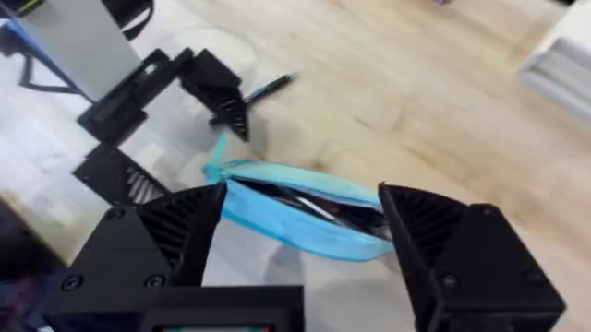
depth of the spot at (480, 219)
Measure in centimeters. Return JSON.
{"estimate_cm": 13.5}
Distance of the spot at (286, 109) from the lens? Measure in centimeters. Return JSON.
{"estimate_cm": 47.7}
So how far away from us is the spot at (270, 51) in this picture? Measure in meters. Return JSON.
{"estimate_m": 0.508}
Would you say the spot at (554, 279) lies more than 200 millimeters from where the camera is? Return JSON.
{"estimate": true}
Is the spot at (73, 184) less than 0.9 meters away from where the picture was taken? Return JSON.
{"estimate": true}
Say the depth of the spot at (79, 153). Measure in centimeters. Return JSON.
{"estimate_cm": 48.3}
